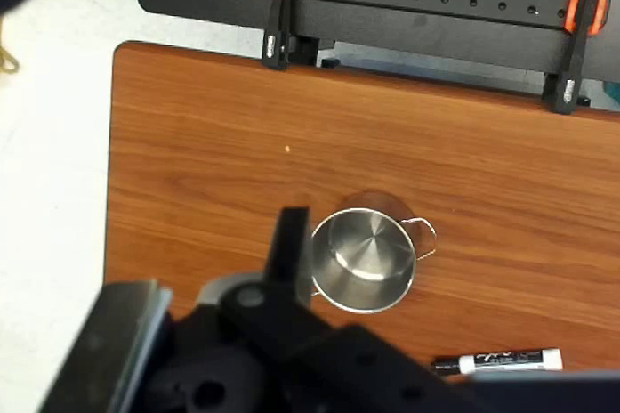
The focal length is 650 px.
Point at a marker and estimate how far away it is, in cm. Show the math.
Position in the image: (517, 360)
Edges: (431, 365), (561, 358)
Size in the image = √((561 − 431)² + (365 − 358)²) = 130 px
Physical size ≈ 12.3 cm
Distance from the camera = focal length × physical size ÷ size in the image = 650 × 12.3 ÷ 130 = 61.5 cm
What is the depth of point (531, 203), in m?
0.592
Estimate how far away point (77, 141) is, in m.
1.535
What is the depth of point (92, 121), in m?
1.518
